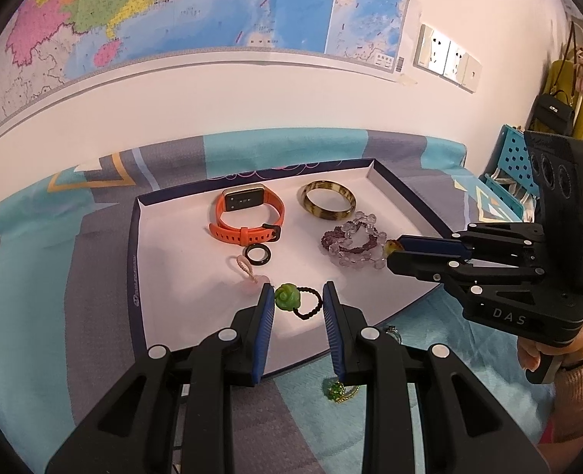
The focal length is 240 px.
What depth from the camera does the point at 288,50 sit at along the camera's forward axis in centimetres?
22.7

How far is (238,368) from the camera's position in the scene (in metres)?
0.068

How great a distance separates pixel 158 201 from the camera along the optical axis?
0.207 metres

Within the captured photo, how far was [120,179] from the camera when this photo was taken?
0.235 m

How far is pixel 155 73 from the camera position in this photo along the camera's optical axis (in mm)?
188

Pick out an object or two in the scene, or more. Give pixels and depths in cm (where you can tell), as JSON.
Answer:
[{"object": "orange watch", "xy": [249, 216], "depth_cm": 23.1}, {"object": "purple bead bracelet", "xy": [353, 244]}, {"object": "white tray", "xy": [172, 251], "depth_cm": 19.0}, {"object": "pink charm", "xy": [253, 278], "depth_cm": 18.3}, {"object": "brown bangle", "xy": [328, 202]}, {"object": "blue crate", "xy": [514, 174]}]

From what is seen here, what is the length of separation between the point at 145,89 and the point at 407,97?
41.1 cm

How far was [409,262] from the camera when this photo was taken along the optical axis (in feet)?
0.471

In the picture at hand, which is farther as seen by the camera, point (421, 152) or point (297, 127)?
point (421, 152)

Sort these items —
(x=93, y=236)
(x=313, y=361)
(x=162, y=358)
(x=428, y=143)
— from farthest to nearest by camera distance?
1. (x=428, y=143)
2. (x=93, y=236)
3. (x=313, y=361)
4. (x=162, y=358)

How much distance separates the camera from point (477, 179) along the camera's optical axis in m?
0.403

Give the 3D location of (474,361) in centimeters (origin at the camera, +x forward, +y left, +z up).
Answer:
(14.3, -16.4, -11.5)

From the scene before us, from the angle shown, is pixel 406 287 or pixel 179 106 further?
pixel 179 106

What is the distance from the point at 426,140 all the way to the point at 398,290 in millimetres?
375

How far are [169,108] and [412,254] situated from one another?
0.963ft

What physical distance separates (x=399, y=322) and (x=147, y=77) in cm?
35.9

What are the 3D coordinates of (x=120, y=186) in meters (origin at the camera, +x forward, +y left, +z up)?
(0.240, 0.221, 0.063)

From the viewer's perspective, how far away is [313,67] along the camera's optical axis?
0.835ft
